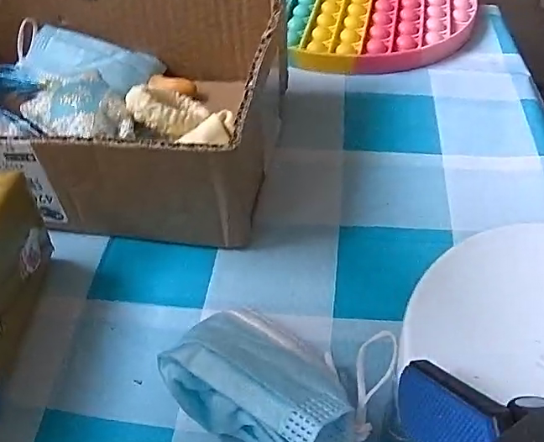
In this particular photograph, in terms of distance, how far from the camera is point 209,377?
0.683 ft

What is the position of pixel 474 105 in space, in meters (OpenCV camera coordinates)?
(0.125, -0.070, 0.365)

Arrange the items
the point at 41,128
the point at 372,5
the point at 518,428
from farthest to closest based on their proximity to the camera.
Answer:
the point at 372,5 → the point at 41,128 → the point at 518,428

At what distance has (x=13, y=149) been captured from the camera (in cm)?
26.3

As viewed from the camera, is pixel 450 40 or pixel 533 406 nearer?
pixel 533 406

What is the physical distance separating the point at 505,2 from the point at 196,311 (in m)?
1.086

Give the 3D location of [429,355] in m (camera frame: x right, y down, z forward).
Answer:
(0.045, 0.038, 0.170)

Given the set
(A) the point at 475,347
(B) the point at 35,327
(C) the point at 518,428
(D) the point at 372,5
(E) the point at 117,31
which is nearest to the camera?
(C) the point at 518,428

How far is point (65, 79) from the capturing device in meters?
0.339

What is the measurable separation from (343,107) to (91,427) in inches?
9.18

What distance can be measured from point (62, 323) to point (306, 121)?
18.0 cm

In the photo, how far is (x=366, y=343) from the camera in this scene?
0.244 meters

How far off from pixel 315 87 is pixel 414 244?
0.454 feet

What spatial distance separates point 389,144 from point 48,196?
0.184 meters

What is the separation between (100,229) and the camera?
0.972 ft

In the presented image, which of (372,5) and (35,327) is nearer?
(35,327)

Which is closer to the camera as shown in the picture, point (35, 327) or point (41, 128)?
point (35, 327)

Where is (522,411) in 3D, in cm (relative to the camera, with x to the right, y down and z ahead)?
(4.2, 3.1, 9.4)

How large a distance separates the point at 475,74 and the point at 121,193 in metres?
0.247

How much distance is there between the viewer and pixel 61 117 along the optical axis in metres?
0.302

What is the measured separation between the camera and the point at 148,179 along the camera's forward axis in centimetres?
26.3

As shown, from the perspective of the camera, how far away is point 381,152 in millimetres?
337

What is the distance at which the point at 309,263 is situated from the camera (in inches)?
11.23
